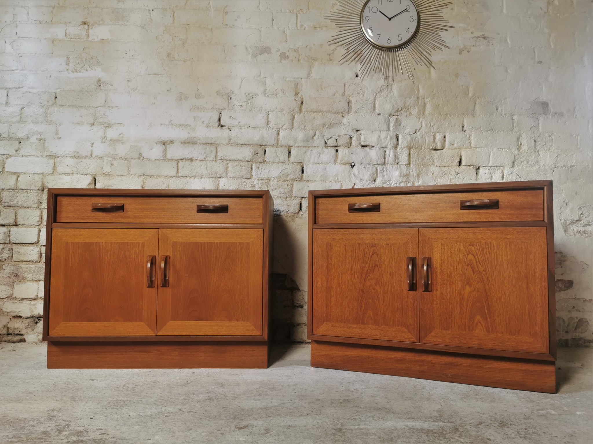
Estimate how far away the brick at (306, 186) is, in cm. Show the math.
Endpoints: (292, 188), (341, 188)
Actual span ≈ 24.1 cm
Apparent span = 341 - 292 = 49 px
Focal length ≈ 460 px
Depth = focal length * actual span / apparent span = 460 * 24.1 / 49 = 226.2 cm
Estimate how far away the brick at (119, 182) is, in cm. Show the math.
Endpoints: (96, 182), (143, 182)
Actual span ≈ 23.2 cm
Apparent span = 143 - 96 = 47 px
Depth = focal length * actual span / apparent span = 460 * 23.2 / 47 = 227.1 cm
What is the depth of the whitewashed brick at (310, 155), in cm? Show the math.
Endpoints: (290, 156), (335, 156)
Actual span ≈ 22.1 cm
Apparent span = 335 - 290 = 45 px
Depth = focal length * actual span / apparent span = 460 * 22.1 / 45 = 225.9 cm
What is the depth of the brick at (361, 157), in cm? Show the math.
Endpoints: (338, 156), (384, 156)
Actual span ≈ 23.3 cm
Apparent span = 384 - 338 = 46 px
Depth = focal length * actual span / apparent span = 460 * 23.3 / 46 = 233.0 cm
